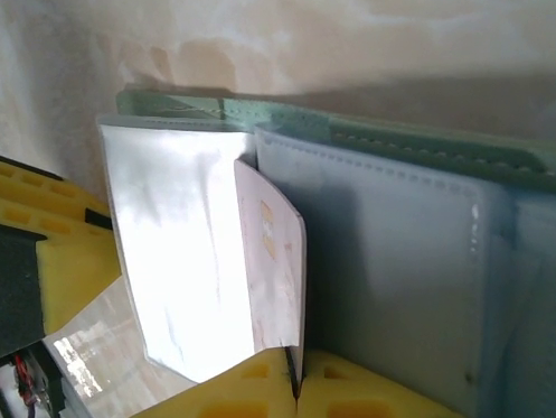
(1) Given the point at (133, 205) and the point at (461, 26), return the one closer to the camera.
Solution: point at (461, 26)
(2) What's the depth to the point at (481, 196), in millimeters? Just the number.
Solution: 66
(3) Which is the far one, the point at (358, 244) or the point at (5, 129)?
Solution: point at (5, 129)
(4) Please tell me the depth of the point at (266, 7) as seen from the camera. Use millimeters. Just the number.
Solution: 97
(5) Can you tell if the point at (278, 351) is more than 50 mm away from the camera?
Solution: Yes.
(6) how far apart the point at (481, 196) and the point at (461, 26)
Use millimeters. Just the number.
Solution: 27
